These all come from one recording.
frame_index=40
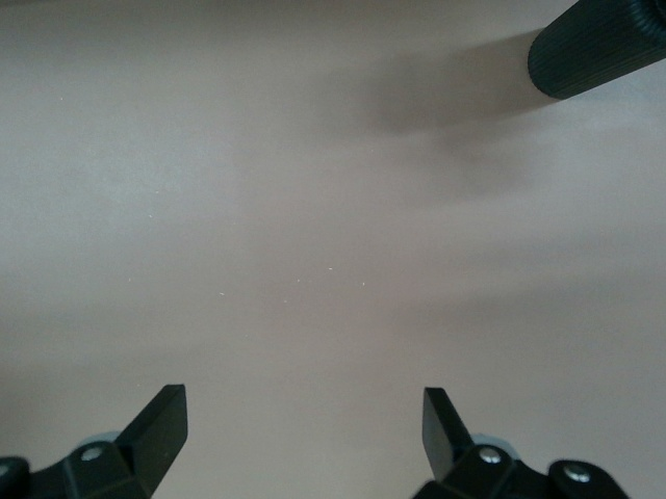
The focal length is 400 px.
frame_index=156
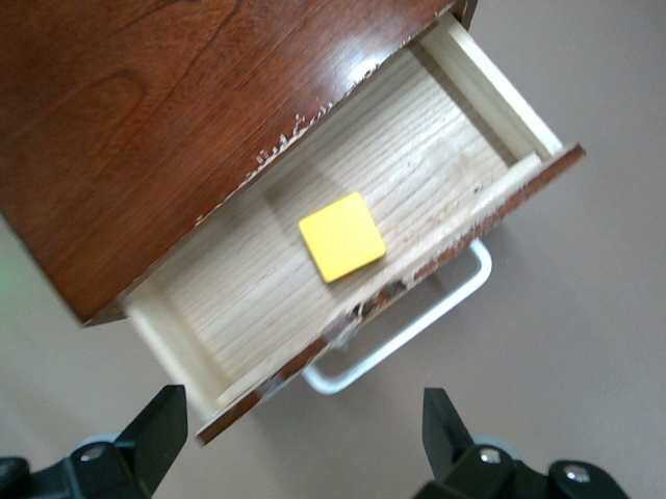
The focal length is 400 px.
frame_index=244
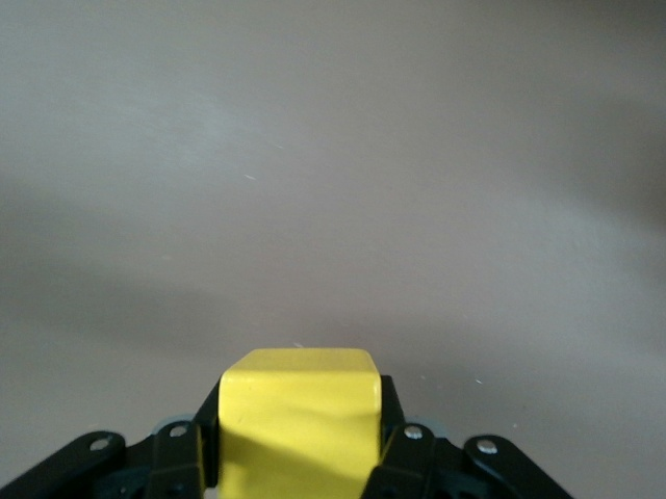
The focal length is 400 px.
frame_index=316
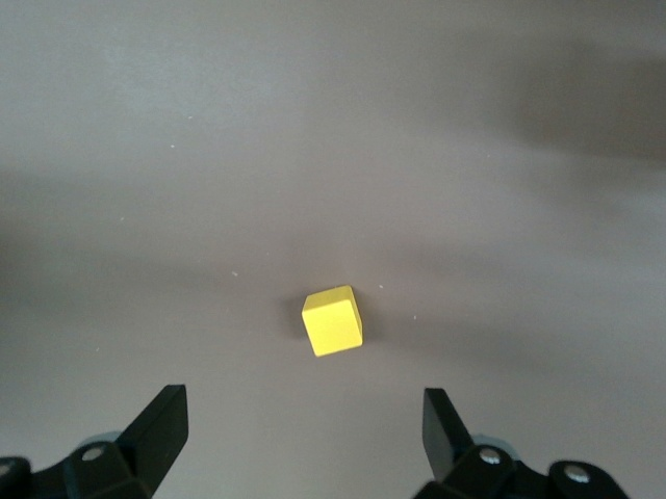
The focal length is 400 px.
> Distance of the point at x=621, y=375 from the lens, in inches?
17.2 in
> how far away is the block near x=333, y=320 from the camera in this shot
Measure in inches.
15.2 in
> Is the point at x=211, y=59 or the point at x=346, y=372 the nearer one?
the point at x=211, y=59
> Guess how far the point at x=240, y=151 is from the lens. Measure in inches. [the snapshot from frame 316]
15.7 in
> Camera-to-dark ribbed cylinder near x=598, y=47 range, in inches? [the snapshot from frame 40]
15.3 in
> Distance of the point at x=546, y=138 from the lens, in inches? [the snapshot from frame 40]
20.9 in
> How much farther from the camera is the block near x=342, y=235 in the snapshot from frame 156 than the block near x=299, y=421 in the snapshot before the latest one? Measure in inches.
6.7 in
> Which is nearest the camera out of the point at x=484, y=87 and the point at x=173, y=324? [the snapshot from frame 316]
the point at x=484, y=87
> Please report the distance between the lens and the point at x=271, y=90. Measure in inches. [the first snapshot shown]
20.6 in
